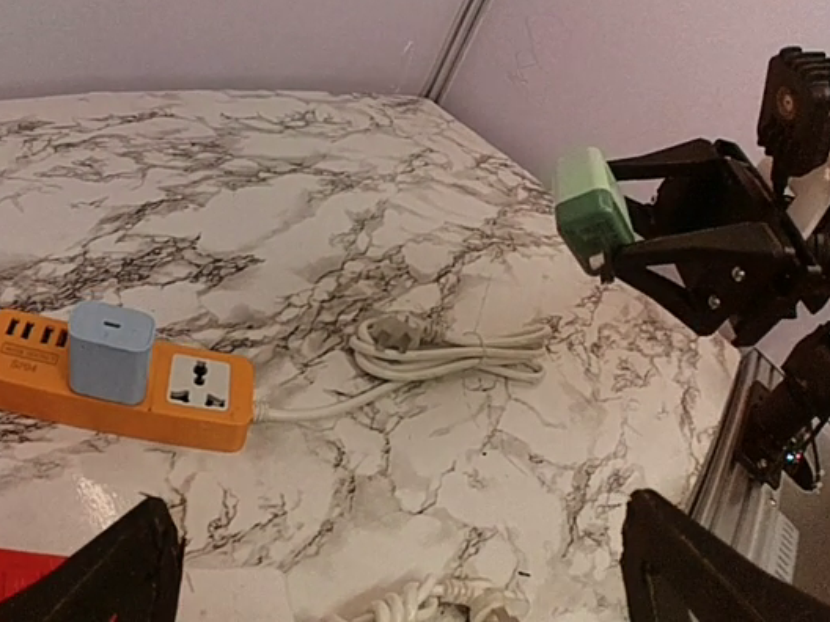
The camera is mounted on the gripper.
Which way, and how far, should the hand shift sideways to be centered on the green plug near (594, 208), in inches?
Right: 3.2 inches
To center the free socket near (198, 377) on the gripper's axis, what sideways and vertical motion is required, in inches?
Left: 4.3 inches, then down: 3.5 inches
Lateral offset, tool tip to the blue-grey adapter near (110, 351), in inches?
Left: 5.2 inches
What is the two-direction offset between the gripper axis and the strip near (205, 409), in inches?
Left: 4.0 inches, then down: 3.8 inches
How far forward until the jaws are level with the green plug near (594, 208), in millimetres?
134 millimetres
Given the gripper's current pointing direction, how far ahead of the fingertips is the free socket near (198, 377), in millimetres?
159 millimetres
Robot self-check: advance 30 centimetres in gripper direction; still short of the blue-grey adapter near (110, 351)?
No
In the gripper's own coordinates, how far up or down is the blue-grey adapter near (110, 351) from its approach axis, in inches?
Down: 1.7 inches
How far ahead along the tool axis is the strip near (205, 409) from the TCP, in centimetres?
14.2 centimetres
